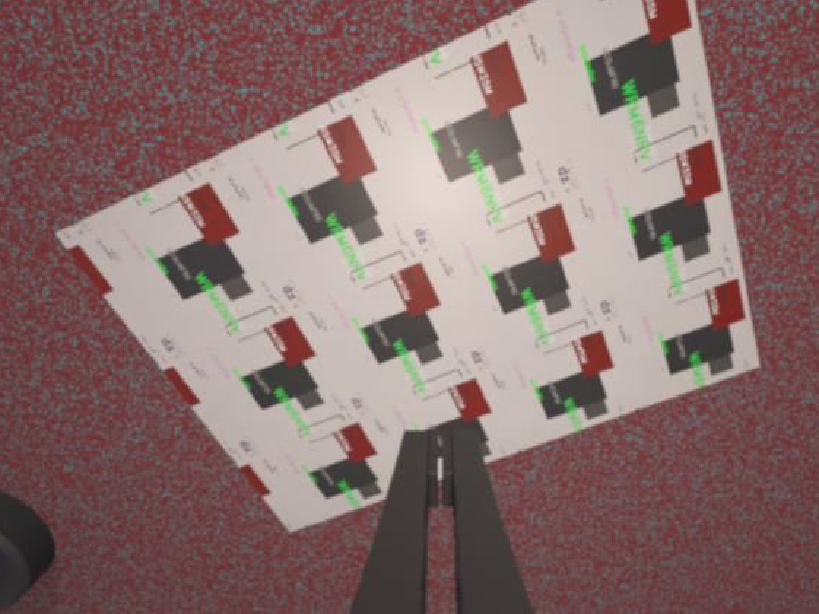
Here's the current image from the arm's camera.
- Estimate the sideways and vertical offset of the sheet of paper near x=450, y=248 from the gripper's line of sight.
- Right 6 mm; up 22 mm.
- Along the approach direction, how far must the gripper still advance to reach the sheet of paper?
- 102 mm.
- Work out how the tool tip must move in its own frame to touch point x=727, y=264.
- Right 145 mm; up 13 mm; forward 101 mm.
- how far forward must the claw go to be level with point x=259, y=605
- 88 mm.
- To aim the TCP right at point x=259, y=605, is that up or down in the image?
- Down.
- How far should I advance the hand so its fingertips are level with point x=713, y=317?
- 99 mm.
